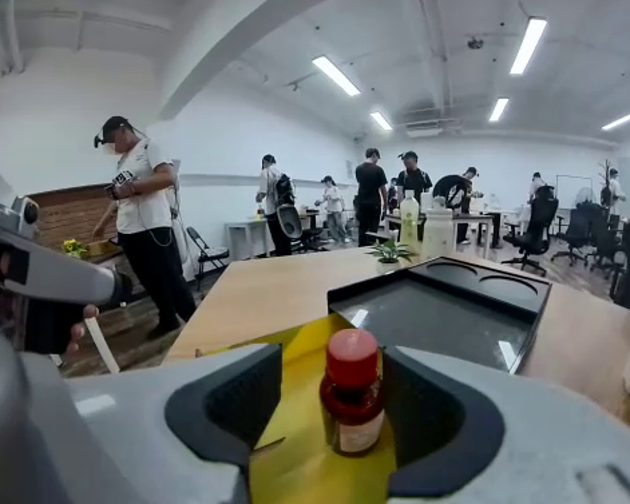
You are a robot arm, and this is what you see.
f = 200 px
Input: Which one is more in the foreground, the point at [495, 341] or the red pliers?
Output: Not visible
Input: is there a red cap here
Output: Yes
